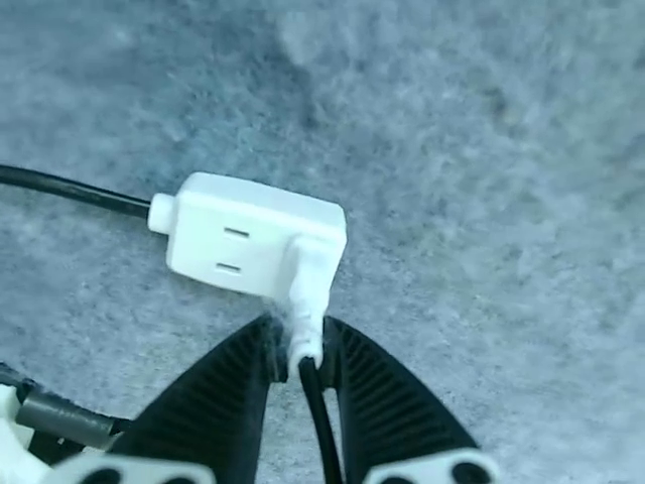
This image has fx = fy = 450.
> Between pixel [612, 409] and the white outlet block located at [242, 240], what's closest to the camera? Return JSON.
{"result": "white outlet block located at [242, 240]"}
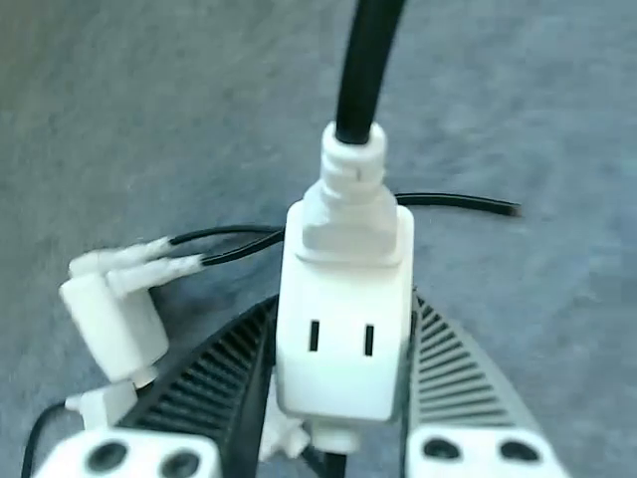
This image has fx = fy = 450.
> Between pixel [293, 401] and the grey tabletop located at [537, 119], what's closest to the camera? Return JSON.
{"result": "pixel [293, 401]"}
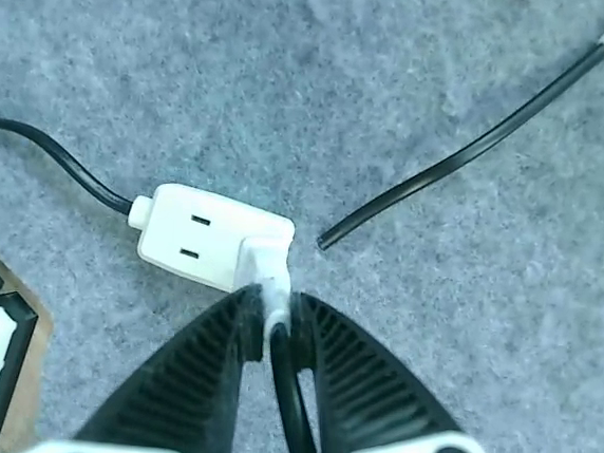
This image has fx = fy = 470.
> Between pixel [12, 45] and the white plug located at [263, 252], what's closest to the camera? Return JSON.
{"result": "white plug located at [263, 252]"}
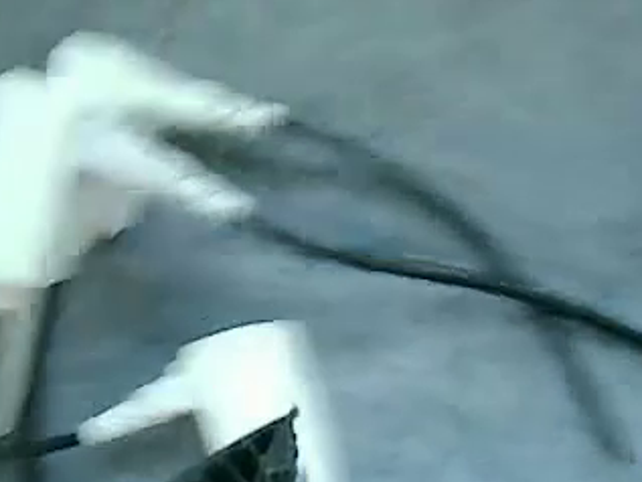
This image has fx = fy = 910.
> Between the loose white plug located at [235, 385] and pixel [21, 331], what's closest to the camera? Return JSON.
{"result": "loose white plug located at [235, 385]"}
